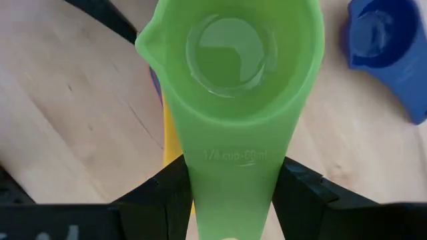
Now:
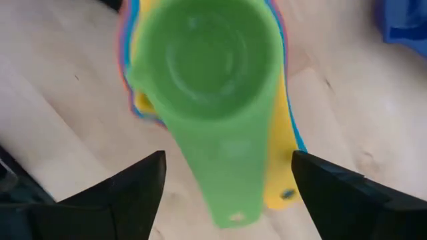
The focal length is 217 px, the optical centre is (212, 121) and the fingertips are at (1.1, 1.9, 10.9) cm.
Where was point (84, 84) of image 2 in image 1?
[78, 95]
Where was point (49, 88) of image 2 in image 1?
[40, 95]
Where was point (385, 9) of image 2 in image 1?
[349, 39]
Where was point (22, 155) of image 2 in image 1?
[6, 160]
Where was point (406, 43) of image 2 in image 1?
[368, 70]
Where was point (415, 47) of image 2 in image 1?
[376, 75]
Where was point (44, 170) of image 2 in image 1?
[26, 174]
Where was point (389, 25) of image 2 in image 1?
[352, 52]
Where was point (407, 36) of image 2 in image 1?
[367, 64]
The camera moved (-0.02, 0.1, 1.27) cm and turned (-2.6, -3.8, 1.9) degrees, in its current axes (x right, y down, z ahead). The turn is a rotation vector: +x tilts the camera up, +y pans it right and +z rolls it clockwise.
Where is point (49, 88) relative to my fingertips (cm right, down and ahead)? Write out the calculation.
In image 1: (40, 95)
Lens distortion: small
With the camera's turn undone = (40, 95) rotated by (2.6, 3.8, -1.9) degrees = (61, 92)
Parallax in x = 61 - 49 = 12 px
Pixels from centre = 61 - 212 = -151 px
Depth = (focal length · move right - pixels from centre · move ahead) / parallax = (217 · (-0.02) - (-151) · 1.27) / 12 = (-4.34 - (-191.77)) / 12 = 187.43 / 12 = 15.6 cm
Right of the camera ≈ -11.9 cm
Down from the camera ≈ -2.4 cm
From the fingertips = (right, down, depth) - fingertips = (-11.9, -2.4, 15.6) - (1.1, 1.9, 10.9) = (-13.0, -4.3, 4.7) cm
Between the fingers? no
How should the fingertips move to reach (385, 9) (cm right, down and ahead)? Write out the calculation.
In image 1: (349, 39)
Lens distortion: small
With the camera's turn undone = (349, 39) rotated by (2.6, 3.8, -1.9) degrees = (370, 18)
Parallax in x = 370 - 385 = -15 px
Pixels from centre = 370 - 212 = 158 px
Depth = (focal length · move right - pixels from centre · move ahead) / parallax = (217 · (-0.02) - 158 · 1.27) / (-15) = (-4.34 - 200.66) / (-15) = -205 / (-15) = 13.7 cm
Right of the camera ≈ 11.1 cm
Down from the camera ≈ -7.1 cm
From the fingertips = (right, down, depth) - fingertips = (11.1, -7.1, 13.7) - (1.1, 1.9, 10.9) = (10.0, -9.0, 2.8) cm
Between the fingers? no
